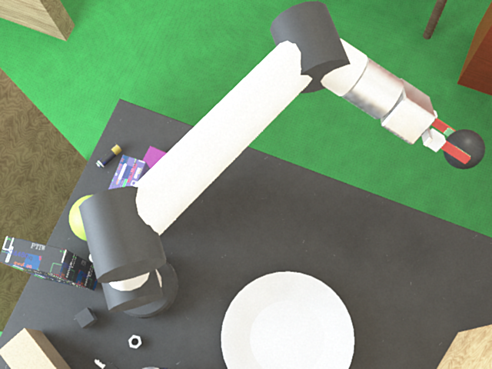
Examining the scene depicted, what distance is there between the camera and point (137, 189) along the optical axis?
2.465 ft

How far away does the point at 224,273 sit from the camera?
1.095m

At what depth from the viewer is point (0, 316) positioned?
1803 millimetres

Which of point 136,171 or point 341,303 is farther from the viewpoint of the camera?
point 341,303

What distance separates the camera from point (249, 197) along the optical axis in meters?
1.130

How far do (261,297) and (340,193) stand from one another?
229mm

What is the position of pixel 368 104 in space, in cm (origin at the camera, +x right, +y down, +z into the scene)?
(16.4, -10.6, 85.8)

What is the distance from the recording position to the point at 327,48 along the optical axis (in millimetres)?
812

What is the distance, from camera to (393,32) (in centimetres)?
205.8

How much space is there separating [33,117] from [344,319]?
3.113 ft

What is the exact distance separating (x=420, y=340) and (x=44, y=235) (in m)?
1.214

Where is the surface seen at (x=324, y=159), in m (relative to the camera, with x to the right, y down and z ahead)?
(0.237, -0.076, 1.952)

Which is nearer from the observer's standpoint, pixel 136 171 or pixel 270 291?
pixel 136 171

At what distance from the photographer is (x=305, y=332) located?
1.056 meters

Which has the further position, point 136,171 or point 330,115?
point 330,115

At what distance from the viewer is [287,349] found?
41.34 inches

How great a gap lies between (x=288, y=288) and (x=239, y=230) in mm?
133
